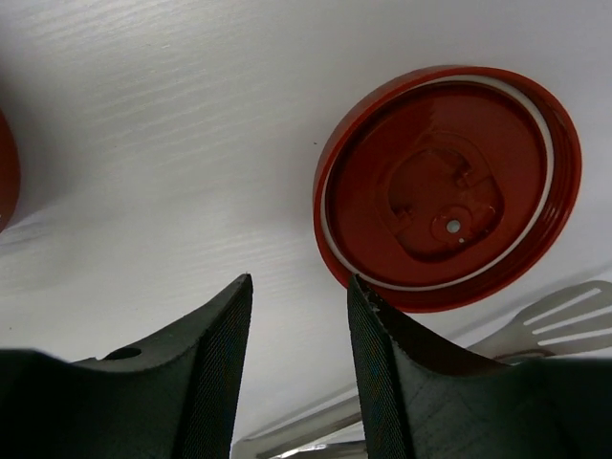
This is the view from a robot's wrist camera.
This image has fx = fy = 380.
- Point 112,333 or point 540,79, which one's closer?
- Point 540,79
- Camera distance of point 319,135?
- 0.161 meters
- Need depth of point 189,194 from the camera.
- 0.171 meters
- What is the distance between the camera and point 403,125?
- 0.153 meters
- I want to know how far point 112,333 is from point 403,125.
- 0.188 meters
- distance camera point 41,338
- 0.209 meters
- How far from the camera would you say point 202,51 is?
- 0.142 meters
- Judging from the image, how far is point 41,338 from point 319,135?
- 0.192 meters
